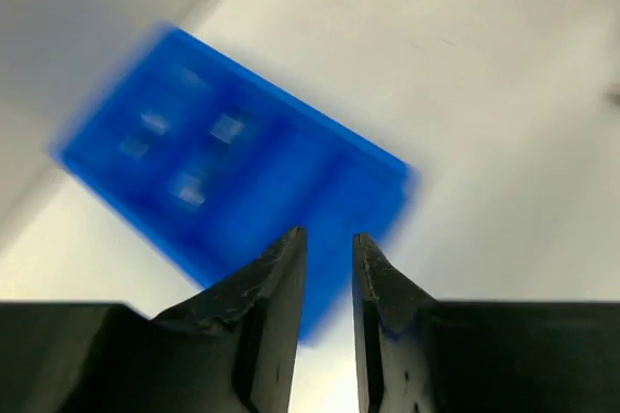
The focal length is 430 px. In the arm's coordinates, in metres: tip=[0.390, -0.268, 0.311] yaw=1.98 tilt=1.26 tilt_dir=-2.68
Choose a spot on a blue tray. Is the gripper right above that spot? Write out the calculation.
Blue tray: pixel (210, 159)
Where the gripper would land: (388, 312)
Gap right in the image ≈ -0.202 m
Gap up in the image ≈ 0.174 m
Image right, in the arm's axes = (cos(yaw), sin(yaw)) = (cos(1.98), sin(1.98)) = (-0.398, 0.917)
Image up, in the arm's axes = (-sin(yaw), cos(yaw)) = (-0.917, -0.398)
Move = gap right · image right + gap up · image up = -0.202 · (-0.398, 0.917) + 0.174 · (-0.917, -0.398) = (-0.079, -0.254) m
Target = tip + move = (0.390, -0.268) + (-0.079, -0.254) = (0.311, -0.522) m
Distance to move = √((-0.079)² + (-0.254)²) = 0.266 m
Lined up (within 0.02 m)? 0.266 ≥ 0.02, so no
